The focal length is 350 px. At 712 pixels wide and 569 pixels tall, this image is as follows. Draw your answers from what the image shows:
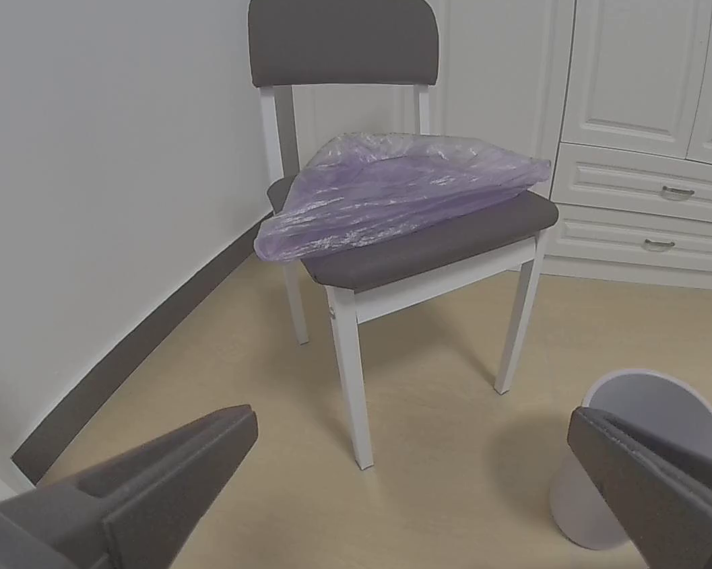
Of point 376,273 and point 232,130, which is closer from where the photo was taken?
point 376,273

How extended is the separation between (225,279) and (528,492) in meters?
1.049

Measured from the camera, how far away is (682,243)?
809 millimetres

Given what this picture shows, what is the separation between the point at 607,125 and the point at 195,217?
1217mm

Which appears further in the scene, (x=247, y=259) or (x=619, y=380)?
(x=247, y=259)

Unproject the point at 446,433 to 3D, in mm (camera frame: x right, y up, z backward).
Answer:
(170, -298, -655)

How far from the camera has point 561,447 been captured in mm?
584

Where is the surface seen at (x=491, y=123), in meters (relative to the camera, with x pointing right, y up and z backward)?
(0.363, 0.437, -0.839)

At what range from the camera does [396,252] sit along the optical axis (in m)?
0.373

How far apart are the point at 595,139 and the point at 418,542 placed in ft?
3.326

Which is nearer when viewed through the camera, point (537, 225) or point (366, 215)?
point (366, 215)

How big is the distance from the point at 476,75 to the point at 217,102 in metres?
0.790

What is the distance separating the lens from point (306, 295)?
1068 millimetres

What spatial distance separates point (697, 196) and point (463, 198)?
3.054ft

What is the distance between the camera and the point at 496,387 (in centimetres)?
71.3

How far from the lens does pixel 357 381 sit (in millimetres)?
478

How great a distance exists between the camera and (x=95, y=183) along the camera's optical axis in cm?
68.4

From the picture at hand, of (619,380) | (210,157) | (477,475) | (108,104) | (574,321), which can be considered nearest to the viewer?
(619,380)

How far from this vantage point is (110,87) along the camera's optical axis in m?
0.646

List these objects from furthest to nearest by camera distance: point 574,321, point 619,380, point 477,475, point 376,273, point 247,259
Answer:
1. point 247,259
2. point 574,321
3. point 477,475
4. point 619,380
5. point 376,273

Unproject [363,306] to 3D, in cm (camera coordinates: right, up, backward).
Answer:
(0.8, -2.6, -40.3)

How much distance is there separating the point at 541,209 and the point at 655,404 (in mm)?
368

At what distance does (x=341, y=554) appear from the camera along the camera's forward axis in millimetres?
490
